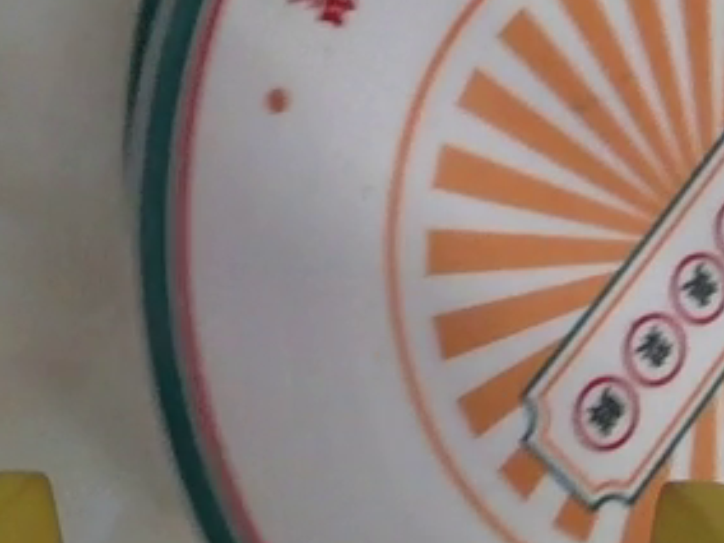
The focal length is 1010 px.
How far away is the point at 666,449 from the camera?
6.39 inches

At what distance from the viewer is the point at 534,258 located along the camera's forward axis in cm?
15.3

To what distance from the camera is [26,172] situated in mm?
151

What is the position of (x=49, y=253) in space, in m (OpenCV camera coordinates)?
(-0.048, -0.003, 0.153)

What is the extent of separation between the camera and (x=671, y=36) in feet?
0.524

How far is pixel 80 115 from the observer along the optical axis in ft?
0.503

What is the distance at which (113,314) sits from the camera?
15.7cm

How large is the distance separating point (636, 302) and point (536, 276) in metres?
0.018

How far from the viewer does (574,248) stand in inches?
6.13

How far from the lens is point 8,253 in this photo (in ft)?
0.496

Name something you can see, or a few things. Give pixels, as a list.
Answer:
- round plate [671, 52]

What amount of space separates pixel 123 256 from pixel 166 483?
0.036 m

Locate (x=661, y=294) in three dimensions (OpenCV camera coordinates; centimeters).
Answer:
(4.8, 0.3, 16.1)
